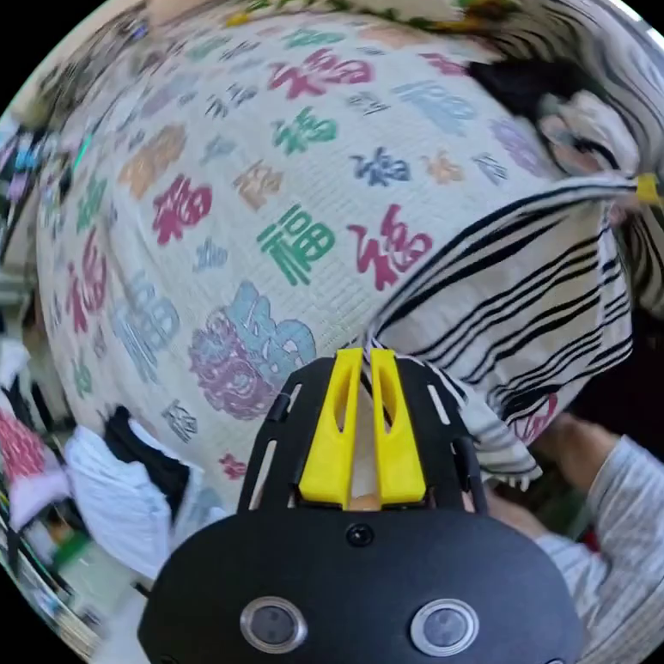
1. How far away from the viewer does point (x=274, y=283) sit?
(A) 35.4 cm (B) 17.2 cm
A
2. What depth does the camera see point (x=267, y=335) at?
(A) 35.9 cm (B) 24.6 cm (C) 52.4 cm (D) 76.4 cm
A
3. How far do you reckon point (x=340, y=334) is from point (x=355, y=298)?
(A) 5.6 cm (B) 10.4 cm
A
4. Depth of point (x=355, y=298) from the viewer?
(A) 53.6 cm (B) 34.4 cm
B
5. In this photo, does point (x=288, y=159) lie less than 80 cm from the point the shot was taken from?
(A) No (B) Yes
B
6. What's the distance from my viewpoint to point (x=175, y=313)?
(A) 37.5 cm (B) 5.6 cm (C) 19.9 cm (D) 10.6 cm
A
7. From the viewpoint of this shot, is point (x=459, y=181) under 20 cm away?
(A) No (B) Yes
A
